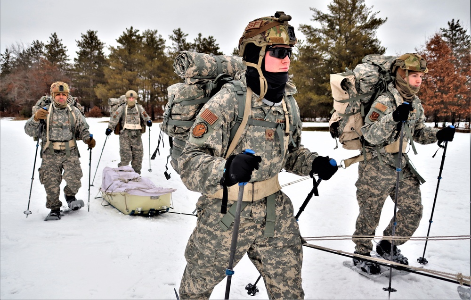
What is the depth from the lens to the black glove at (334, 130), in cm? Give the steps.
Edge pixels: (334, 121), (334, 138)
True span across the line of sight: about 25.1 cm
Apparent span = 138 - 121 = 17 px
Focal length: about 330 px
Distance from the camera = focal length * true span / apparent span = 330 * 25.1 / 17 = 487.2 cm
